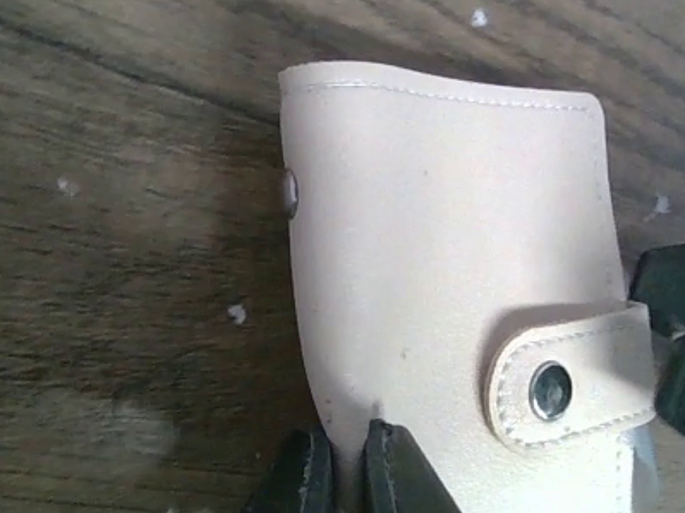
(1) From the camera, how far is point (539, 385)?
Solution: It's 11.0 cm away.
(2) Kindly provide the distance between point (174, 170) and point (539, 385).
Solution: Looks like 6.7 cm.
(3) If I drew a straight line from point (23, 201) to point (526, 410), how long would it be?
Solution: It's about 8.1 cm.
(4) does the camera sit more than 6 cm from point (174, 170)
Solution: yes
(5) Find the depth of point (23, 201).
Solution: Looks like 8.5 cm.
(6) If you stretched a string from point (57, 114) straight to point (76, 489), how long would it be?
Solution: The distance is about 5.0 cm.
(7) What's the distance from my viewpoint to point (122, 91)?
Solution: I'd say 9.1 cm.
